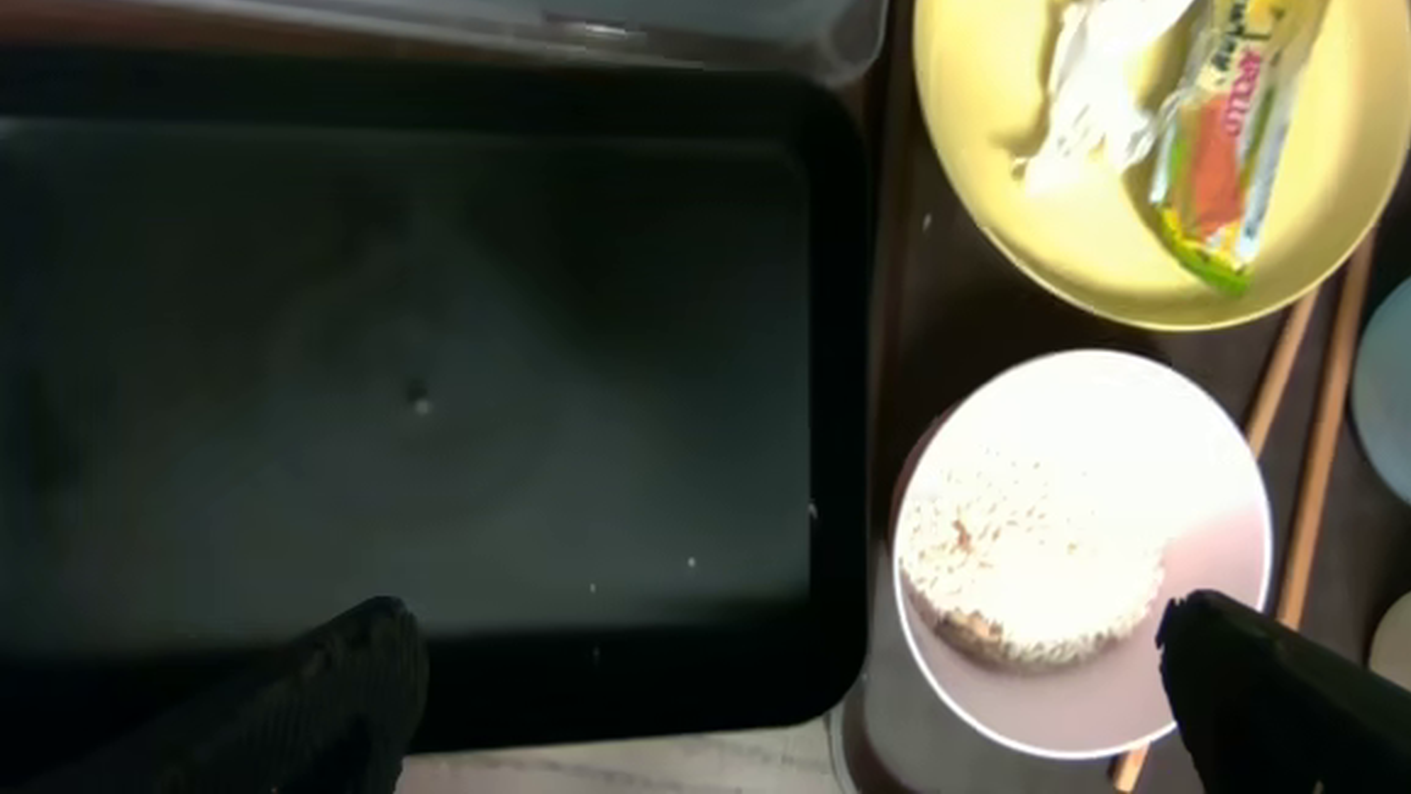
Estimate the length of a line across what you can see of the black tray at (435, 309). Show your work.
True span: about 18.8 cm
Opposite edges: (434, 67), (434, 748)
Apparent span = 748 - 67 = 681 px
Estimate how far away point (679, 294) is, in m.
0.258
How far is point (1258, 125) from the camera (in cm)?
27.5
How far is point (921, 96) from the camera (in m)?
0.251
